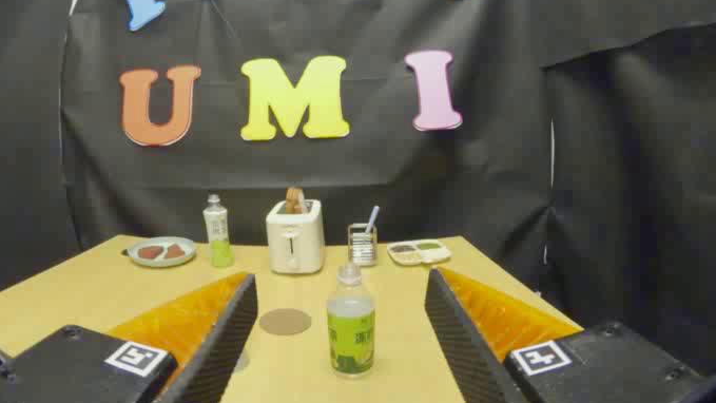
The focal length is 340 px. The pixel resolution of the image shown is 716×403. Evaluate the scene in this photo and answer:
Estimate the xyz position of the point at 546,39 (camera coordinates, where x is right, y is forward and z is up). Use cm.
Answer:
(68.6, 93.1, 61.3)

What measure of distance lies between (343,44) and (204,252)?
874 mm

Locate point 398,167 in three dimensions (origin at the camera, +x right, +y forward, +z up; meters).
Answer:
(0.126, 1.063, 0.121)

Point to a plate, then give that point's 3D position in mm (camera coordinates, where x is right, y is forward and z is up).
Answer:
(160,251), at (-551, 844, -191)

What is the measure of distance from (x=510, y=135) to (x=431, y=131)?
0.284m

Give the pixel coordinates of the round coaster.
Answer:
(285, 322)

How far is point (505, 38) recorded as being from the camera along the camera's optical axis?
3.256 ft

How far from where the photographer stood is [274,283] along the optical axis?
764 mm

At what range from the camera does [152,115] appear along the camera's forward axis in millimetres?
968

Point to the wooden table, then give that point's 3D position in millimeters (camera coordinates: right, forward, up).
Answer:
[83,294], at (-590, 537, -284)

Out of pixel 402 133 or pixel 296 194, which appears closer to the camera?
pixel 296 194

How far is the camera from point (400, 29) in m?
0.986

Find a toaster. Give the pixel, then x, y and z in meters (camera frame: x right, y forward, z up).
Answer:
(294, 235), at (-0.147, 0.794, -0.096)

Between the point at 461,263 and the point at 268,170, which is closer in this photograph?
the point at 461,263

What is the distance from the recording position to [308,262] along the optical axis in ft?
2.672

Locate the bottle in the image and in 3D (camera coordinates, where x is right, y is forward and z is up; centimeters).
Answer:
[351, 322], at (-0.6, 39.5, -17.3)

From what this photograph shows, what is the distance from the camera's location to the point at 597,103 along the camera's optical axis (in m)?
0.798

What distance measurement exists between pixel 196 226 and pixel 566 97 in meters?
1.327

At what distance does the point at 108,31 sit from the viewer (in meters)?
0.874

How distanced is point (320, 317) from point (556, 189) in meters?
0.915

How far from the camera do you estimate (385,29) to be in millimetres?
988

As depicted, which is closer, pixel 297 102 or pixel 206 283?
pixel 206 283
